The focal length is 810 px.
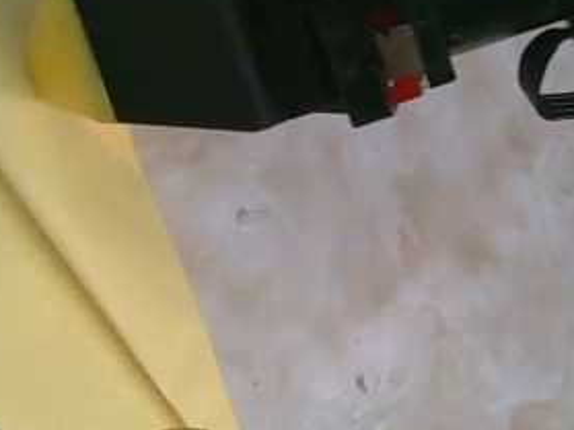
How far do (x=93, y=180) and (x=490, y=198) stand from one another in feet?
0.62

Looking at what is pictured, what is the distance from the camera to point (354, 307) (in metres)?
0.28

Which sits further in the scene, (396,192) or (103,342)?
(396,192)

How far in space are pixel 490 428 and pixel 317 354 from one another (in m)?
0.10

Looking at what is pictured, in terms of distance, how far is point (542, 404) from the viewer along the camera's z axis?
1.133ft

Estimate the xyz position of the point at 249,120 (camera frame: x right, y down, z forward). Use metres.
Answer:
(-0.007, -0.017, 0.149)

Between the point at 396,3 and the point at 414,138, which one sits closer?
the point at 396,3

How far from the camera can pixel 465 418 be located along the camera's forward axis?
1.013 feet

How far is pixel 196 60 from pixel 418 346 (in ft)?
0.59

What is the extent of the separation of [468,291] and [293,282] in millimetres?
94

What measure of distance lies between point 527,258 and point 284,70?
0.24 metres

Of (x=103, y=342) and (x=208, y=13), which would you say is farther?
(x=103, y=342)

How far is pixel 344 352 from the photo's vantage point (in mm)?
272

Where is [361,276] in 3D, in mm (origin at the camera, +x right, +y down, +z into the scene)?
(26, 21, 284)

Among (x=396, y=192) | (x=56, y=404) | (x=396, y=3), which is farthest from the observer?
(x=396, y=192)

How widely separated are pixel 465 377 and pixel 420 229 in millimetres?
59

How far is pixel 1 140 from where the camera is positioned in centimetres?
20.3

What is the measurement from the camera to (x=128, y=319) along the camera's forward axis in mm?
220

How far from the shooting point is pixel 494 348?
12.96 inches

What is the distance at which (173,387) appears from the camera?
8.90 inches

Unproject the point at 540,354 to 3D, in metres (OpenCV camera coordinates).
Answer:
(0.109, 0.060, 0.351)

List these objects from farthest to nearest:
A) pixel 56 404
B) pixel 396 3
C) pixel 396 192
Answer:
pixel 396 192 → pixel 56 404 → pixel 396 3

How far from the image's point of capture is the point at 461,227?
32.9 cm
